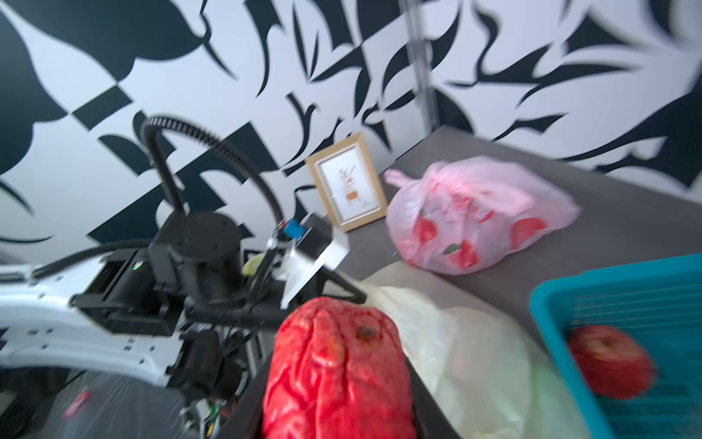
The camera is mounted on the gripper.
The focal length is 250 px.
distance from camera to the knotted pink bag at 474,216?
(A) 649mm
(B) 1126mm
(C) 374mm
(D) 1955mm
(C) 374mm
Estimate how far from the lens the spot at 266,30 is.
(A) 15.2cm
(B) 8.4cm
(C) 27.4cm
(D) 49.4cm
(D) 49.4cm
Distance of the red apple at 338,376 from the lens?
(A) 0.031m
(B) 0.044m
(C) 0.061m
(C) 0.061m
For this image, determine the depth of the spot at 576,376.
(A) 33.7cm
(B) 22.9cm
(B) 22.9cm
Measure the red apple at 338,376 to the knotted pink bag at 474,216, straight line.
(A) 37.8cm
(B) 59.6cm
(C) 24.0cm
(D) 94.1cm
(A) 37.8cm
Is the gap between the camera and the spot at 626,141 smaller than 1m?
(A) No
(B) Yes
(B) Yes
